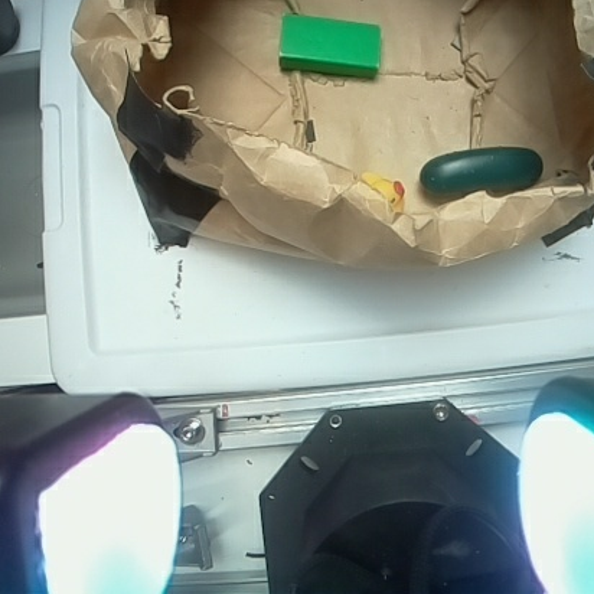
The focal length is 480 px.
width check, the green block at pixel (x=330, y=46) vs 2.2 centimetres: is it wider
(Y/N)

Y.

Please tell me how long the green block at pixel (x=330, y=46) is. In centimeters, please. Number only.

6.4

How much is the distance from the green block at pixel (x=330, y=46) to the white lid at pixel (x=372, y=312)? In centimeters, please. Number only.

16.9

